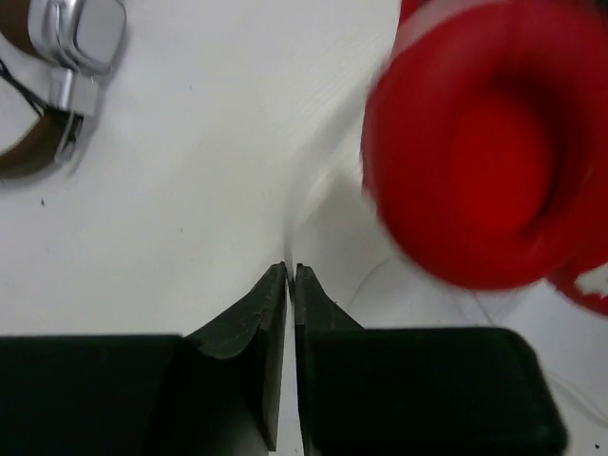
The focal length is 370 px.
the headphones located at (77,35) left-right relation to gripper ... left
left or right the red ear cup located at (484,146) ... right
axial distance tip to the headphones located at (77,35) ... 16.7 cm
